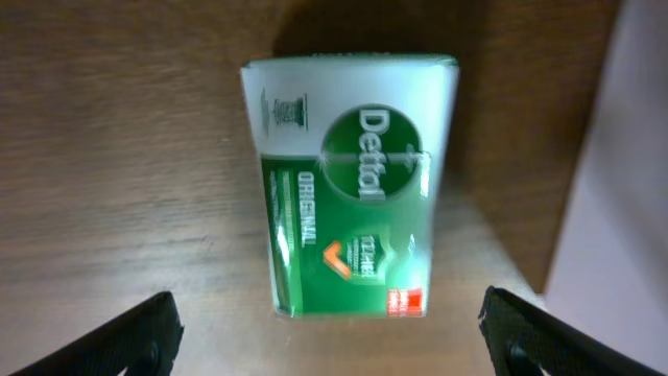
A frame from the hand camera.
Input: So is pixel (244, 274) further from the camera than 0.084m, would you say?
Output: yes
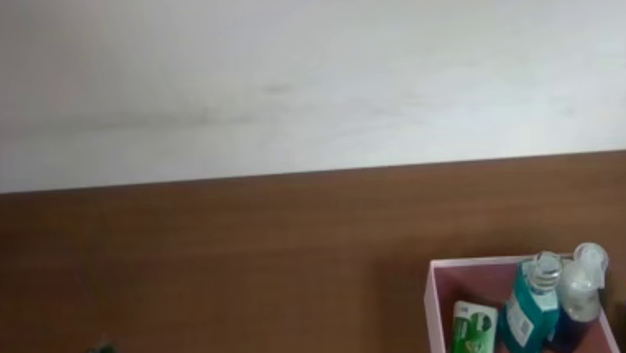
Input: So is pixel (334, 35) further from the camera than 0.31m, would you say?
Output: yes
